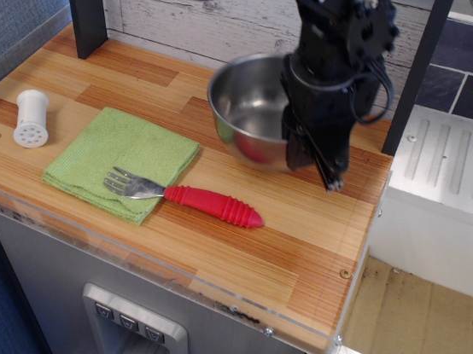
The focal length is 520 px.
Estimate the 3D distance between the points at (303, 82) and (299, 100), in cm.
3.6
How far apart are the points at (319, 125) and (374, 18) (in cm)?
9.8
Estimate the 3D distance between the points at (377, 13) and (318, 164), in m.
0.122
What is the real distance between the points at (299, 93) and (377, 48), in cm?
6.3
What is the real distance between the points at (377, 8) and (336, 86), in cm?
5.9
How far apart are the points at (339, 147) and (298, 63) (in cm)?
6.2
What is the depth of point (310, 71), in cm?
30.6
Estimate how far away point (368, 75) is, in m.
0.306
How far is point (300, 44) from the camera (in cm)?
30.0
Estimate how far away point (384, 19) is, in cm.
26.3
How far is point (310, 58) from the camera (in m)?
0.299
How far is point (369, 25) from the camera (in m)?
0.258
